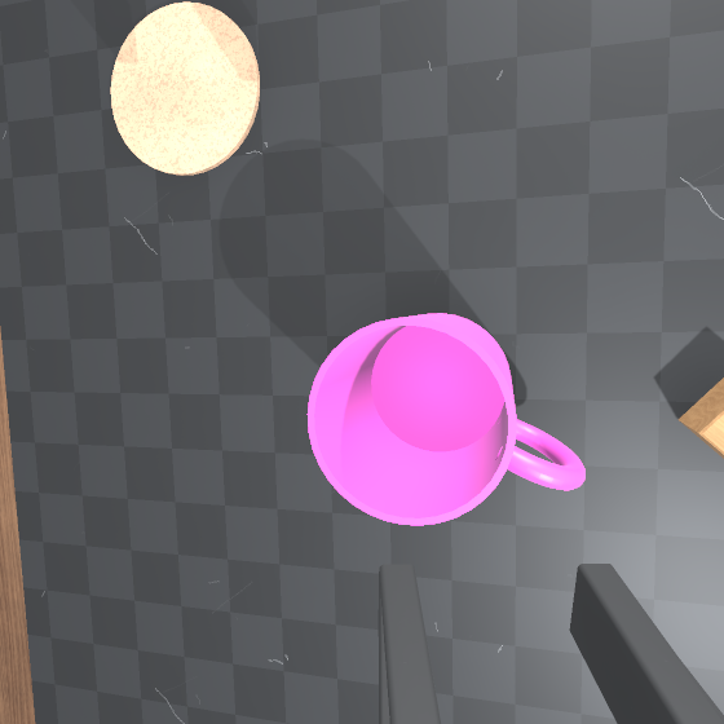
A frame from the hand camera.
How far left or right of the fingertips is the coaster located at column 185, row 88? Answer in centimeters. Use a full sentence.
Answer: The left-right offset of the coaster located at column 185, row 88 with respect to the end effector is 13 cm left.
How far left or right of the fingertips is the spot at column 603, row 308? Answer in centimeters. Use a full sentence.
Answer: The left-right offset of the spot at column 603, row 308 with respect to the end effector is 10 cm right.
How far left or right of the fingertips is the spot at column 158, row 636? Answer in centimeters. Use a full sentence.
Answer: The left-right offset of the spot at column 158, row 636 with respect to the end effector is 16 cm left.
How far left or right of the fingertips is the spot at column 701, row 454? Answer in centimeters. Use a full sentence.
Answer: The left-right offset of the spot at column 701, row 454 with respect to the end effector is 15 cm right.
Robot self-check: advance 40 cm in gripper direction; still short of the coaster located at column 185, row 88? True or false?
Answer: False
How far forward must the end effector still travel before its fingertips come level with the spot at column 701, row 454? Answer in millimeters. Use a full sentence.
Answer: Only counting the approach direction, the spot at column 701, row 454 is forward of the fingertip plane by 166 mm.
